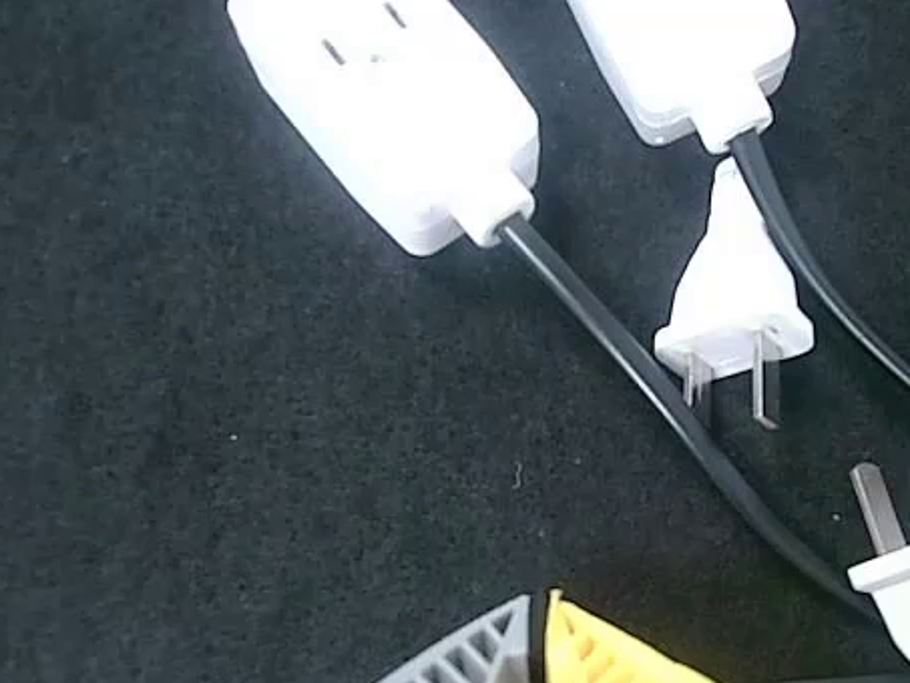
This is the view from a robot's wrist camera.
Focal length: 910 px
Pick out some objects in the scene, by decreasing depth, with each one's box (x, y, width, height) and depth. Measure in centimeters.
black power cord: [498, 215, 380, 408], 14.4 cm
white power plug: [655, 159, 161, 269], 14.4 cm

